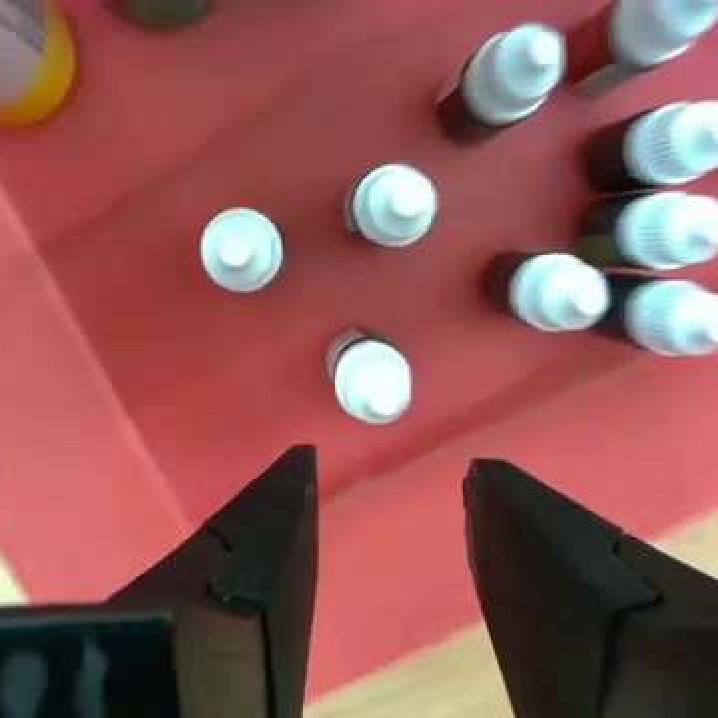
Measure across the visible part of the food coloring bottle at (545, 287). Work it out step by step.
Actual size: about 1.7 cm
Edges: (545, 254), (545, 330)
Size in pixels = 330 - 254 = 76 px
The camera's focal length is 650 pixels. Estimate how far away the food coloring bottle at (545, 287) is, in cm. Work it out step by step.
Depth = focal length * actual size / size in pixels = 650 * 1.7 / 76 = 14.5 cm
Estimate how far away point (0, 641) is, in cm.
3.5
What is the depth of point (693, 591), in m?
0.062
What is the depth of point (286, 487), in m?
0.088
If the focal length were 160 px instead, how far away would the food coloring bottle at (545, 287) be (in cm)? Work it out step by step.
Depth = focal length * actual size / size in pixels = 160 * 1.7 / 76 = 3.6 cm
